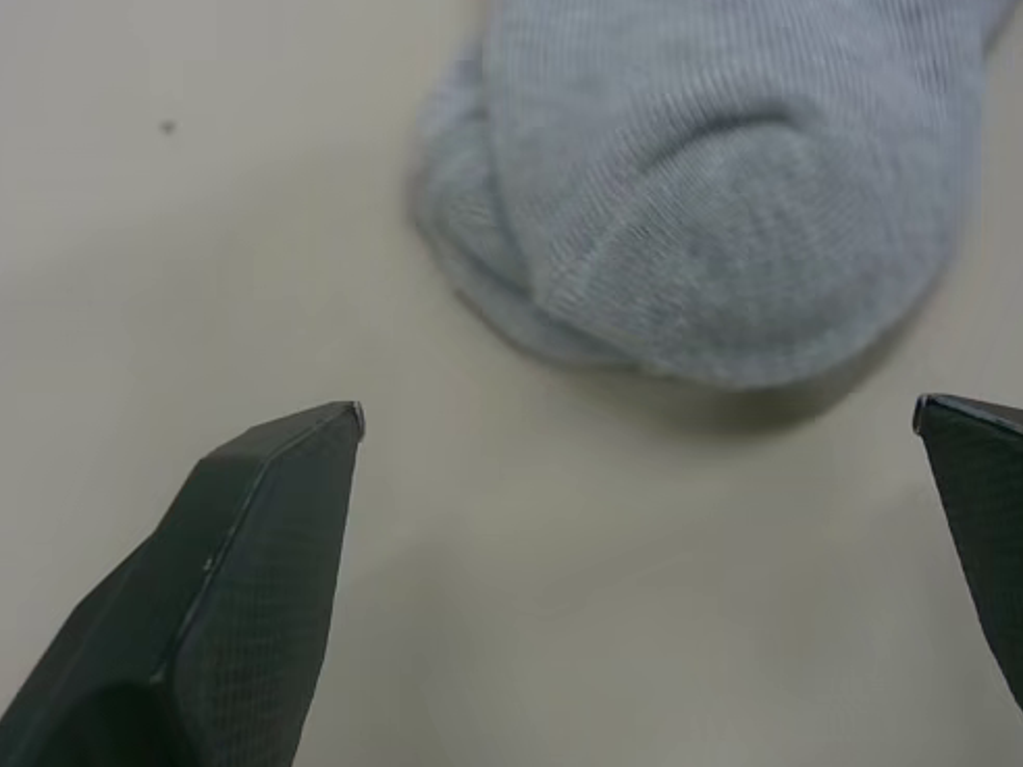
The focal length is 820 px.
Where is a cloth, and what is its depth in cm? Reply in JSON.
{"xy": [703, 131], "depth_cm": 9.8}
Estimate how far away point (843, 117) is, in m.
0.10
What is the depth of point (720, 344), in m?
0.10
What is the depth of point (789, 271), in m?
0.10
